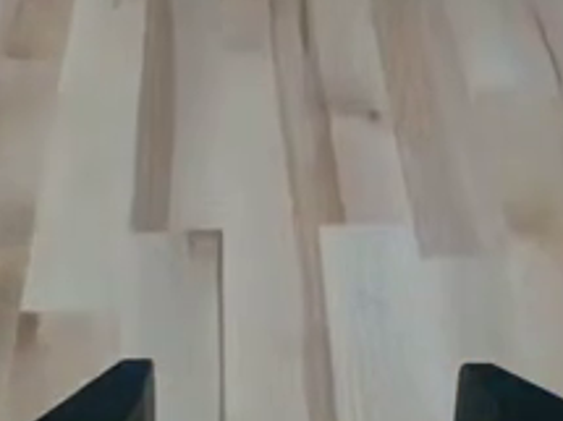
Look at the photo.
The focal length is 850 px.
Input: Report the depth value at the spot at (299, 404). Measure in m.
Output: approx. 0.331 meters
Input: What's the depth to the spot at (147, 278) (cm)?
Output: approx. 37.1 centimeters
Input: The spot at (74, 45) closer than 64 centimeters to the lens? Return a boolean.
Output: true
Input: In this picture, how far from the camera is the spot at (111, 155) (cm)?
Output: approx. 42.1 centimeters
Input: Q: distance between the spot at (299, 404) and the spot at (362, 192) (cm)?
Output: approx. 11.9 centimeters
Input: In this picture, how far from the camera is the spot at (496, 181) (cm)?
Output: approx. 41.4 centimeters
